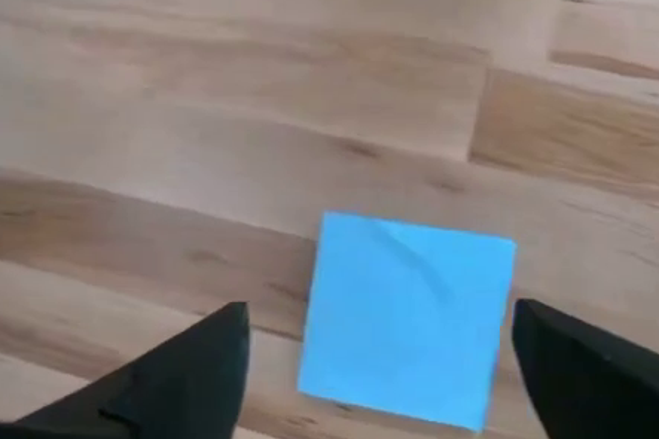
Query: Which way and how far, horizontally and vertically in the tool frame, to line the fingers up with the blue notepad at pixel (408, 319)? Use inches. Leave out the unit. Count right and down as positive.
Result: +0.6, +1.6
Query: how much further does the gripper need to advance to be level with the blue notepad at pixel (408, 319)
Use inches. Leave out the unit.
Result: 2.8
